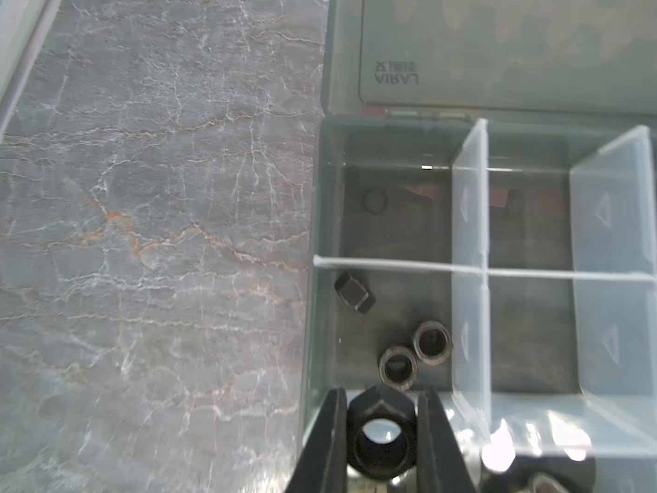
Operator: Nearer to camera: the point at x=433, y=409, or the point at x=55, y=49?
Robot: The point at x=433, y=409 and the point at x=55, y=49 differ in depth, and the closer of them is the point at x=433, y=409.
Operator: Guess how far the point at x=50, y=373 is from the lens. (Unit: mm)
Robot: The distance between the lens and the point at x=50, y=373 is 210 millimetres.
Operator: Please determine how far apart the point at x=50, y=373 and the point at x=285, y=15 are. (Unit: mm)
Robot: The estimated distance from the point at x=285, y=15 to the point at x=50, y=373 is 248 millimetres.
